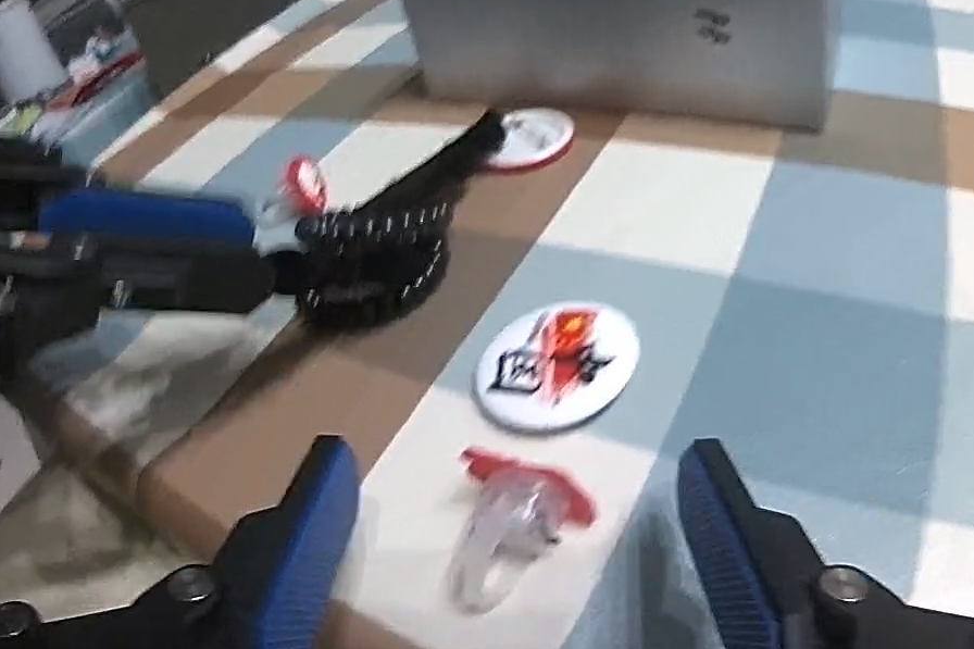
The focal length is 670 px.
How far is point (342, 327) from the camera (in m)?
0.202
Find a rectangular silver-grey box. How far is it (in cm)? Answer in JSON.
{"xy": [669, 13], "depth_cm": 22.8}
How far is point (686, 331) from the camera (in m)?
0.174
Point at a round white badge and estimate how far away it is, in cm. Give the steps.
Position in the image: (566, 357)
Opposite edges: (476, 394), (639, 340)
Size in the image = √((639 − 476)² + (394 − 340)²) = 172 px
Real size ≈ 4.3 cm
Depth = focal length × real size / size in the image = 670 × 4.3 / 172 = 16.8 cm
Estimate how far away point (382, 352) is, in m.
0.191
